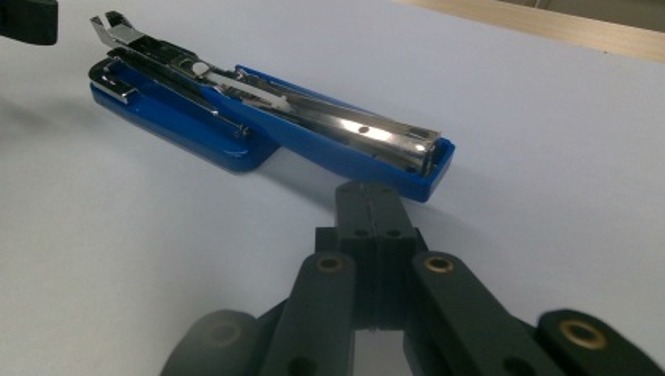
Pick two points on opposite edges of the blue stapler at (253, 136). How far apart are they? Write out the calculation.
Physical size ≈ 4.7 cm
Opposite edges: (240, 172), (275, 78)
Apparent size = sqrt((275 - 240)^2 + (172 - 78)^2) = 100 px
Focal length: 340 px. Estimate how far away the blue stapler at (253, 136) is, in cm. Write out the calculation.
Distance from the camera = focal length * physical size / apparent size = 340 * 4.7 / 100 = 16.0 cm
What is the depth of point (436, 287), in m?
0.062
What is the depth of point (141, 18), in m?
0.283
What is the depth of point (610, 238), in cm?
13.5
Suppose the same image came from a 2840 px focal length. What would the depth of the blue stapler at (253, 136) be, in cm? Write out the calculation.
Distance from the camera = focal length * physical size / apparent size = 2840 * 4.7 / 100 = 133.5 cm
